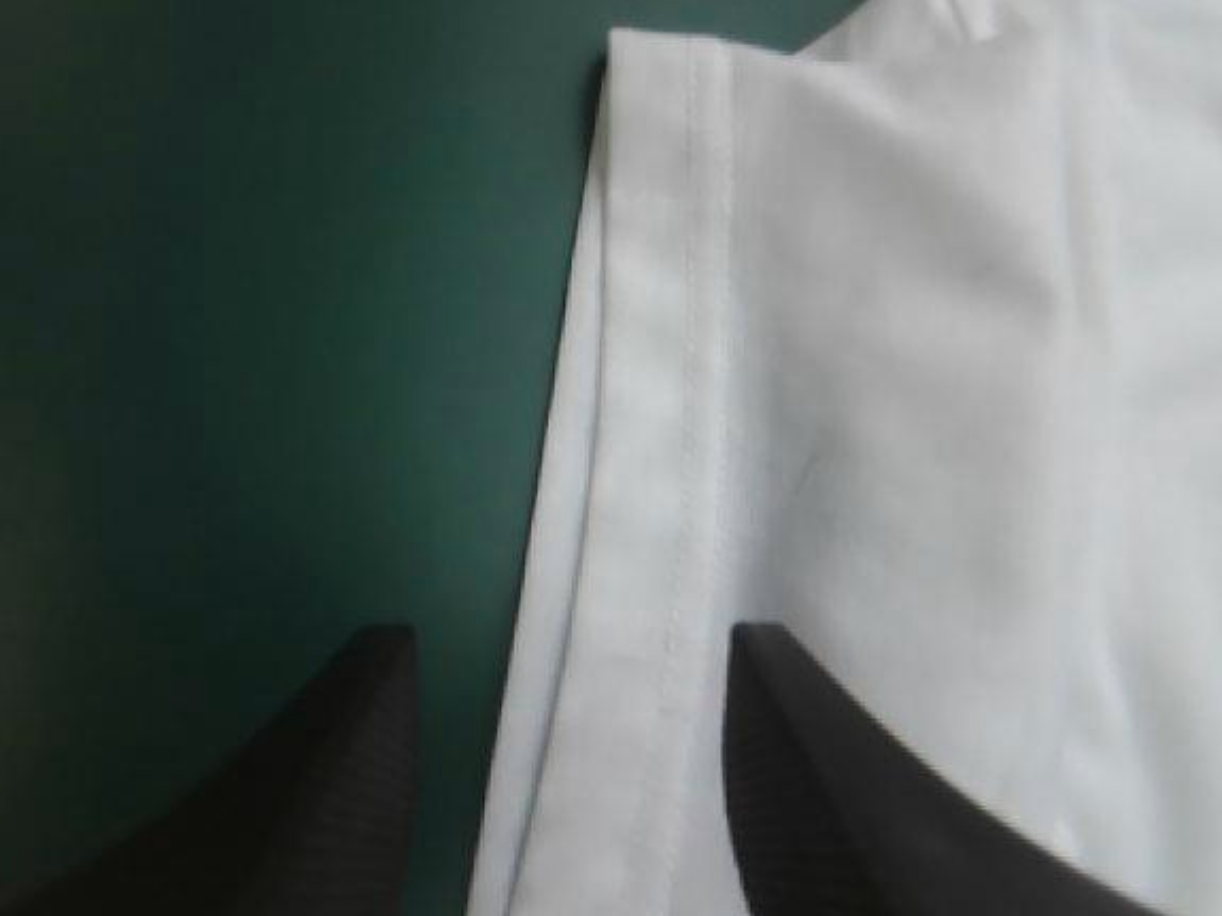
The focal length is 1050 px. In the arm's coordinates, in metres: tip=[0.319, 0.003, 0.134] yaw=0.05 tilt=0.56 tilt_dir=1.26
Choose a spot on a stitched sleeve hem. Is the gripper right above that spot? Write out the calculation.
Stitched sleeve hem: pixel (696, 389)
Where the gripper would land: (513, 669)
Error right in the picture ≈ 0.032 m
Error up in the picture ≈ 0.045 m
Picture right, in the arm's axes = (cos(yaw), sin(yaw)) = (cos(0.05), sin(0.05)) = (0.999, 0.050)
Picture up, in the arm's axes = (-sin(yaw), cos(yaw)) = (-0.050, 0.999)
Move = error right · picture right + error up · picture up = 0.032 · (0.999, 0.050) + 0.045 · (-0.050, 0.999) = (0.030, 0.047) m
Target = tip + move = (0.319, 0.003) + (0.030, 0.047) = (0.349, 0.050) m
Length of the move = √(0.030² + 0.047²) = 0.056 m
Lined up (within 0.02 m)? 0.056 ≥ 0.02, so no
